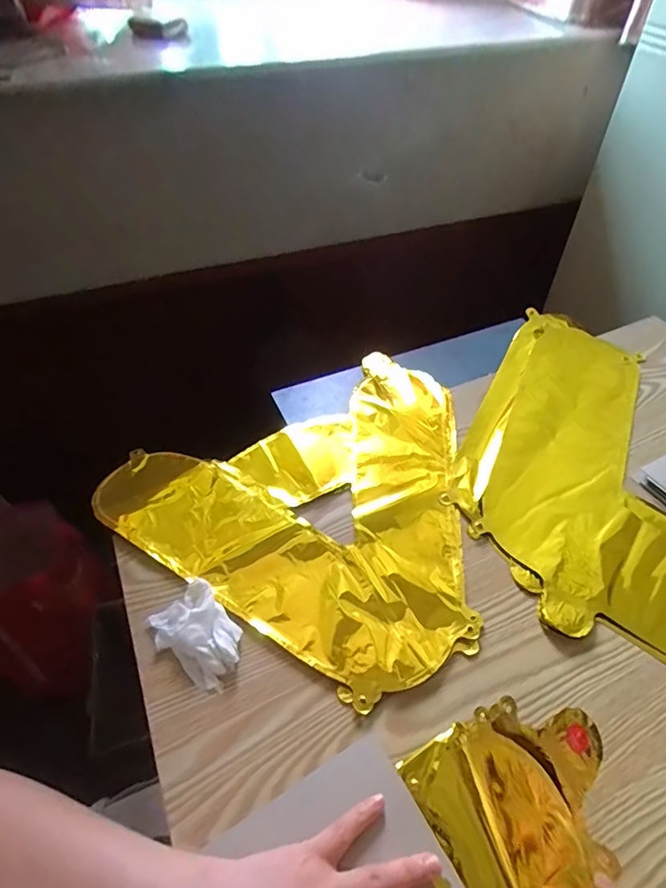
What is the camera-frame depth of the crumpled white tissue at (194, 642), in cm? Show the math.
Edges: (151, 615), (220, 691)
Actual size parallel to the image plane: about 8.3 cm
Size in pixels = sqrt((220 - 151)^2 + (691 - 615)^2) = 103 px
Focal length: about 500 px
Distance = focal length * actual size / size in pixels = 500 * 8.3 / 103 = 40.3 cm
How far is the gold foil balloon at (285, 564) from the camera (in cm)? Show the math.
Edges: (104, 526), (443, 387)
Actual size parallel to the image plane: about 38.6 cm
Size in pixels = sqrt((443 - 104)^2 + (526 - 387)^2) = 366 px
Distance = focal length * actual size / size in pixels = 500 * 38.6 / 366 = 52.7 cm
